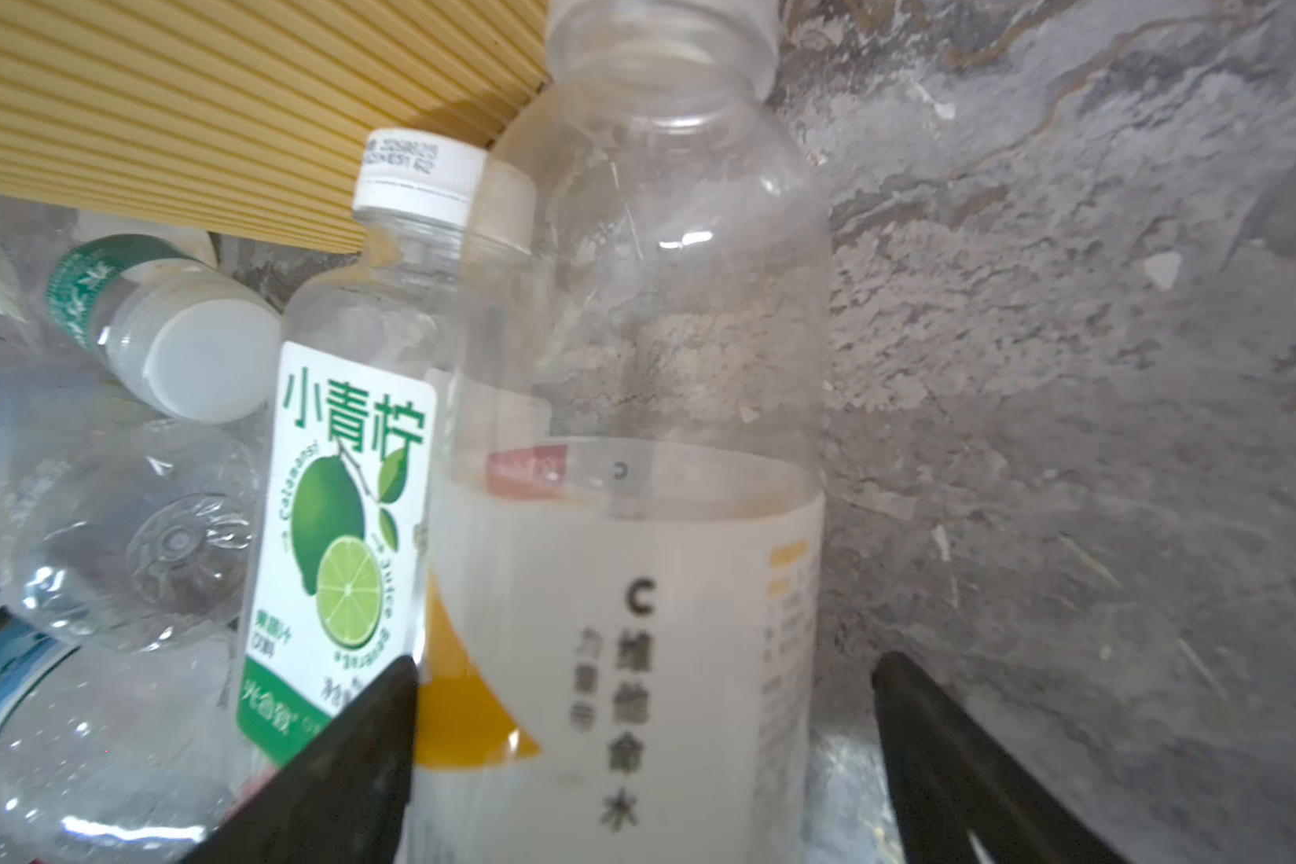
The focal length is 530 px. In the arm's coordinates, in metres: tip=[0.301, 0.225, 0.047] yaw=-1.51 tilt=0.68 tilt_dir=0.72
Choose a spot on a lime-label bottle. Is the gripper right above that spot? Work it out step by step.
Lime-label bottle: pixel (339, 509)
Spot straight below the gripper: (640, 683)
Gap right in the picture ≈ -0.072 m
Gap up in the picture ≈ 0.025 m
Picture right, in the arm's axes = (cos(yaw), sin(yaw)) = (cos(-1.51), sin(-1.51)) = (0.061, -0.998)
Picture up, in the arm's axes = (-sin(yaw), cos(yaw)) = (0.998, 0.061)
Move = gap right · picture right + gap up · picture up = -0.072 · (0.061, -0.998) + 0.025 · (0.998, 0.061) = (0.021, 0.073) m
Target = tip + move = (0.301, 0.225) + (0.021, 0.073) = (0.322, 0.298) m
Length of the move = √(0.021² + 0.073²) = 0.076 m
Lined up (within 0.02 m)? 0.076 ≥ 0.02, so no
